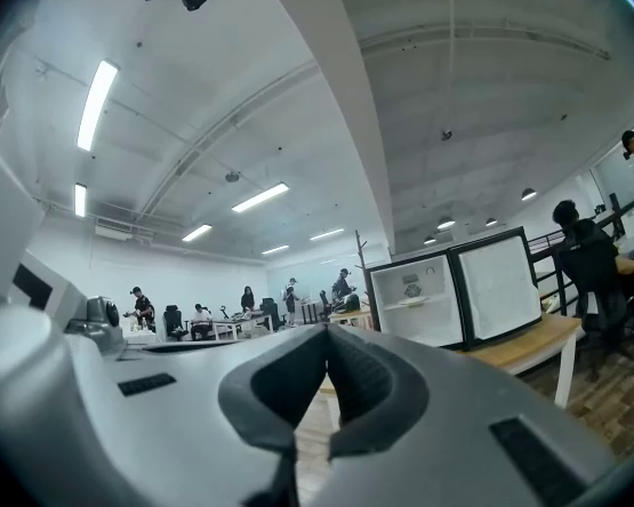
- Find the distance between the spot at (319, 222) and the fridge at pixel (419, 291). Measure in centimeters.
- 465.1 centimeters
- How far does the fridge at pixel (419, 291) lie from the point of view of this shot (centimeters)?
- 86.3 centimeters
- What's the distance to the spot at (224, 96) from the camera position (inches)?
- 54.8 inches
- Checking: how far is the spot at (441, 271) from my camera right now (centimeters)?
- 79.1 centimeters
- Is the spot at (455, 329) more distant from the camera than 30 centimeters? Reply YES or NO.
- YES
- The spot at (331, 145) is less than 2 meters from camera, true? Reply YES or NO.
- NO
